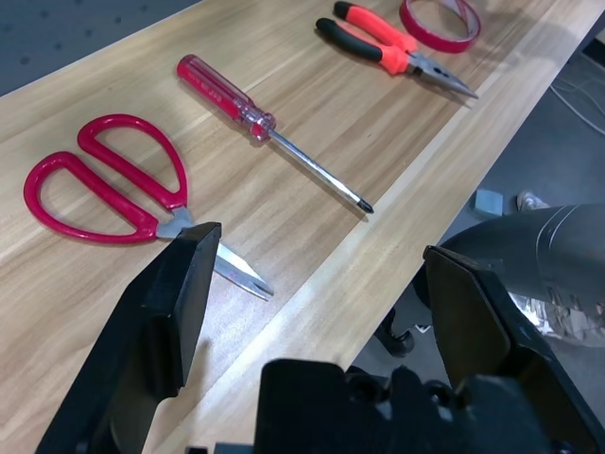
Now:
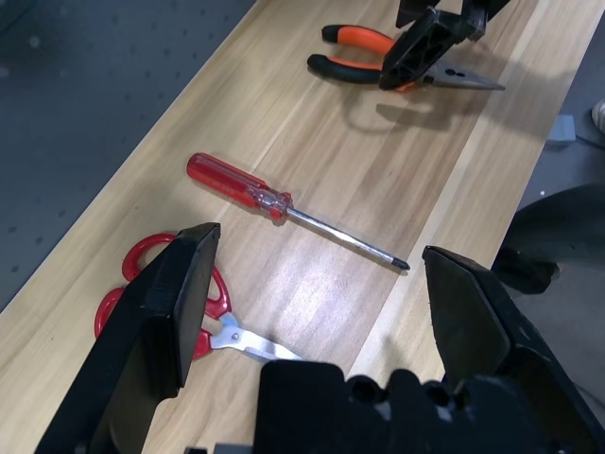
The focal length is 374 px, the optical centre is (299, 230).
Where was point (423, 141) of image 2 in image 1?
[402, 119]
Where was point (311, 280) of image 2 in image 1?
[275, 203]
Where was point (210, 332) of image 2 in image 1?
[158, 220]
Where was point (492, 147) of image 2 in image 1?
[459, 141]
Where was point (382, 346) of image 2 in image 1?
[331, 278]
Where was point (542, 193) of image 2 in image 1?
hidden
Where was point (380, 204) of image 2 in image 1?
[355, 157]
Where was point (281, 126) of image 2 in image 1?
[278, 67]
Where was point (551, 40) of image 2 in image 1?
[517, 80]
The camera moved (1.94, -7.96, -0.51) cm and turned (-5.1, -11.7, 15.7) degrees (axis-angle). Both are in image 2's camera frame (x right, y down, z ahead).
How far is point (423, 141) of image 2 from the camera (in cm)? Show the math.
In image 1: (402, 119)
Lens distortion: small
With the camera's turn undone = (402, 119) rotated by (5.1, 11.7, -15.7) degrees = (451, 34)
Shift in y = 34 - 141 = -107 px
Pixels from centre = 34 - 230 = -196 px
Depth = (focal length × move down - pixels from centre × move ahead) / shift = (374 × (-7.96) - (-196) × (-0.51)) / (-107) = (-2977.04 - 99.96) / (-107) = -3077 / (-107) = 28.8 cm
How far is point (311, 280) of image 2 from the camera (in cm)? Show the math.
In image 1: (275, 203)
Lens distortion: small
With the camera's turn undone = (275, 203) rotated by (5.1, 11.7, -15.7) degrees = (340, 166)
Shift in y = 166 - 280 = -114 px
Pixels from centre = 166 - 230 = -64 px
Depth = (focal length × move down - pixels from centre × move ahead) / shift = (374 × (-7.96) - (-64) × (-0.51)) / (-114) = (-2977.04 - 32.64) / (-114) = -3009.68 / (-114) = 26.4 cm
